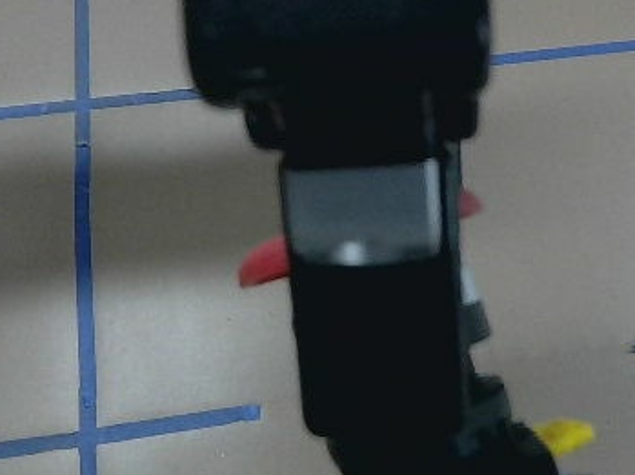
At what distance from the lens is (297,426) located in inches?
20.10

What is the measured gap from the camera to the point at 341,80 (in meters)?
0.100

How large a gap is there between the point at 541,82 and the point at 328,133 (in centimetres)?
54.6

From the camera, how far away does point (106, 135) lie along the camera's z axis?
60.7cm

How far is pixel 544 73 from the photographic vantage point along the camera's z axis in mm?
621

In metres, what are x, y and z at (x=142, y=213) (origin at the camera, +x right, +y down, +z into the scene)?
(-0.116, -0.016, 0.578)

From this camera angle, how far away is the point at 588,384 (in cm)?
51.5

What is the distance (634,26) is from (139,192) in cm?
39.4

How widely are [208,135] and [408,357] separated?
498 millimetres

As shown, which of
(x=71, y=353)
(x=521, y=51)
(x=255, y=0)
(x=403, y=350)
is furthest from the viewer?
(x=521, y=51)

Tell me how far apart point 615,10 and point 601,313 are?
0.850 feet

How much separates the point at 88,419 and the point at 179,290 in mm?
95

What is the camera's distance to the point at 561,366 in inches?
20.51

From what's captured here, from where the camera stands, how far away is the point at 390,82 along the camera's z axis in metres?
0.100

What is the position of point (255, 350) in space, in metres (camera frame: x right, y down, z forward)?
(-0.038, 0.070, 0.532)

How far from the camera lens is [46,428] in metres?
0.516

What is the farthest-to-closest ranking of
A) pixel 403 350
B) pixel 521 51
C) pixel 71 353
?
1. pixel 521 51
2. pixel 71 353
3. pixel 403 350

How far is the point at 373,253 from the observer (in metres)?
0.116

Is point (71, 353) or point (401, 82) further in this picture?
point (71, 353)

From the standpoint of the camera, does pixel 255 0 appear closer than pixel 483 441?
Yes

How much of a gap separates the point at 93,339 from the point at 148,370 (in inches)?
1.61

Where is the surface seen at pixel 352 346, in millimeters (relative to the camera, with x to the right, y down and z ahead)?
(5, 16, 122)

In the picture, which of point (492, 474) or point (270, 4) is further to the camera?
point (492, 474)
